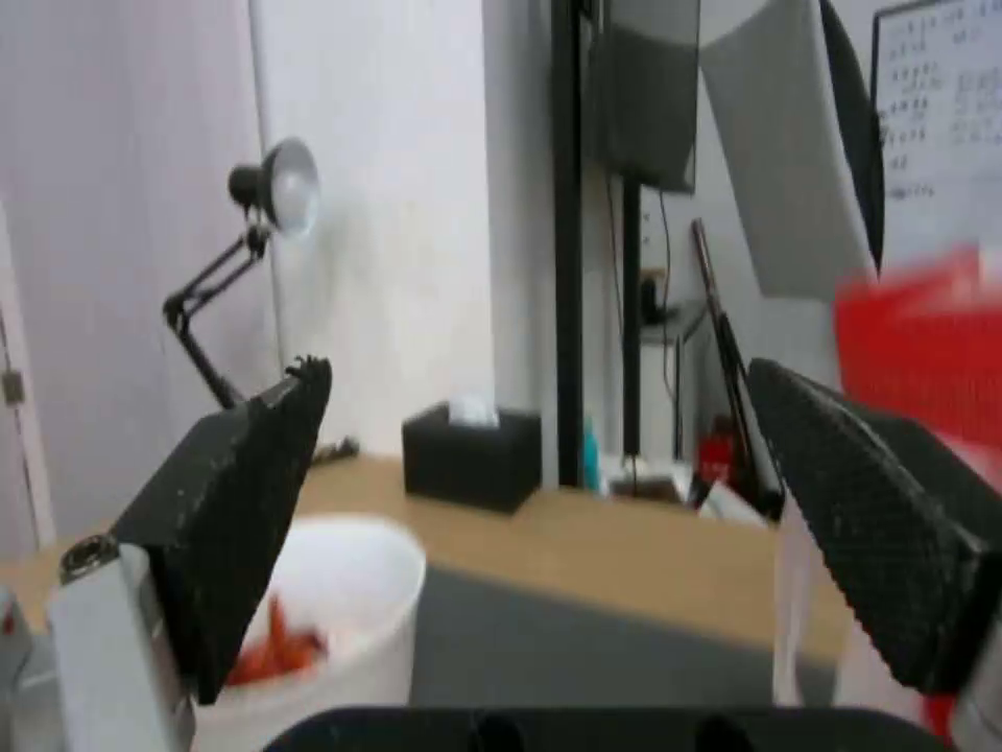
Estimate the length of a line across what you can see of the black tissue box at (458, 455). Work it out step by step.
Physical size ≈ 23.0 cm
Endpoints: (403, 449), (541, 465)
Size in the image = √((541 - 403)² + (465 - 449)²) = 139 px
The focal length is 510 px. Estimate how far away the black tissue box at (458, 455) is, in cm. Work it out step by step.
Depth = focal length · physical size / size in the image = 510 · 23.0 / 139 = 84.4 cm
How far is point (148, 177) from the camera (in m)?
1.208
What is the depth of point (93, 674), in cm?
6.4
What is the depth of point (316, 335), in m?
1.093
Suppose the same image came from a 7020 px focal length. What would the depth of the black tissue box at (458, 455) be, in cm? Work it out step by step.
Depth = focal length · physical size / size in the image = 7020 · 23.0 / 139 = 1161.6 cm
